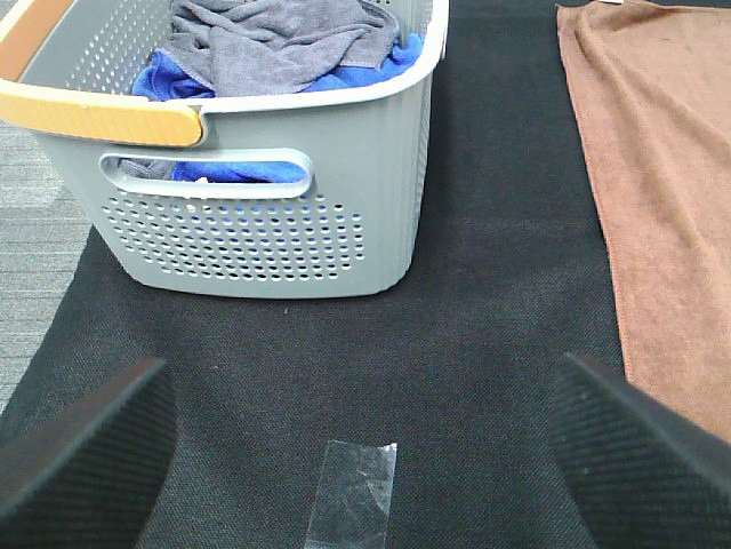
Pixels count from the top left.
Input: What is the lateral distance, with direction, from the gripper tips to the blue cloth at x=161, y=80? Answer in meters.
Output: Should be 0.167 meters left.
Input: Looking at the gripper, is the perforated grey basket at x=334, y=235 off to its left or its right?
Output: For the perforated grey basket at x=334, y=235, it's left.
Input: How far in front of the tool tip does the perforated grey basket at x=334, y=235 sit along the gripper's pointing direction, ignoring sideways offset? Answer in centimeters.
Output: Roughly 23.3 centimeters ahead of the tips.
